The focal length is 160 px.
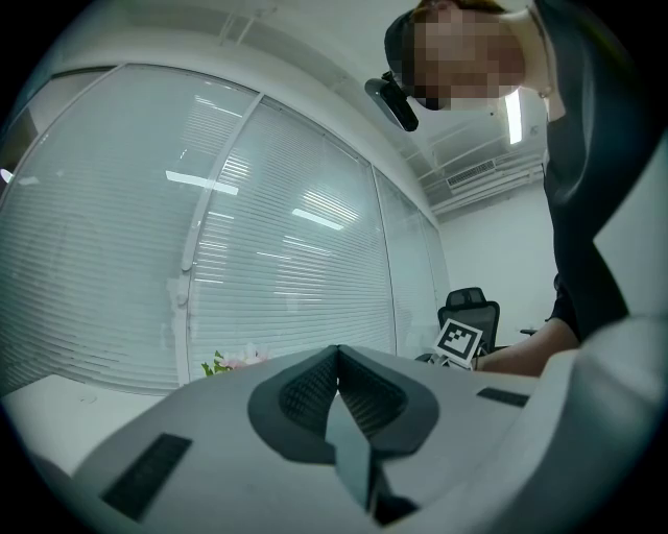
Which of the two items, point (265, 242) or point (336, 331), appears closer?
point (265, 242)

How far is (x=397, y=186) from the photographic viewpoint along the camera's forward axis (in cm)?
155.8

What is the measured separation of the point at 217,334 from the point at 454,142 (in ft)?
10.921

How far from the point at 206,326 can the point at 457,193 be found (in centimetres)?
328.5

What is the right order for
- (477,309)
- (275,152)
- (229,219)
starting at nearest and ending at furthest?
1. (229,219)
2. (275,152)
3. (477,309)

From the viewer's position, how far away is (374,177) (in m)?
1.263

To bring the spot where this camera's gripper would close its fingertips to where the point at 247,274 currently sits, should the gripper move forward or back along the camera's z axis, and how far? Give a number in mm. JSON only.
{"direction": "forward", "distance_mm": 384}

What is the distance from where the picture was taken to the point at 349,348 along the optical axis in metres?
0.099

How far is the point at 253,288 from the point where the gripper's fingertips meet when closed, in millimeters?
481

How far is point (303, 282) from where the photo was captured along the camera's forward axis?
62.5 cm

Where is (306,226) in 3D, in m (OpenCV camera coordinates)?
(-0.130, -0.181, 0.696)

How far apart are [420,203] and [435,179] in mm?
1021

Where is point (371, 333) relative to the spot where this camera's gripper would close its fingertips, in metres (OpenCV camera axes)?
(0.188, 0.310, 0.699)

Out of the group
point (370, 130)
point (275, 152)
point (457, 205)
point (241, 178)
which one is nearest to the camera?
point (241, 178)

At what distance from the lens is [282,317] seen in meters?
0.538

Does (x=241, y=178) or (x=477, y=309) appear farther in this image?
(x=477, y=309)

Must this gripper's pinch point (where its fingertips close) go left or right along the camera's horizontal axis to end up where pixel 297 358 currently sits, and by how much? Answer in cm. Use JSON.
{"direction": "left", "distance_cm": 3.0}

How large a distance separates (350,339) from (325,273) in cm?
33.6

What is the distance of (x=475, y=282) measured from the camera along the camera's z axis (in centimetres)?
204.2

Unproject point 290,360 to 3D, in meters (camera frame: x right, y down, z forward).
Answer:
(-0.026, 0.055, 0.082)

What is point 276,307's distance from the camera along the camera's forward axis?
53.3 centimetres

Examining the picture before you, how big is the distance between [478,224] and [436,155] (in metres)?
1.380

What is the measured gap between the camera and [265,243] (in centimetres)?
55.8

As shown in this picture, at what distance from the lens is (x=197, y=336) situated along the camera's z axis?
350mm

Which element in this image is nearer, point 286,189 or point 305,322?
point 305,322

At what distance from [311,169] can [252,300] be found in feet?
2.463

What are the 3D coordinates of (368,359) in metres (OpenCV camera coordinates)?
(0.019, 0.052, 0.080)
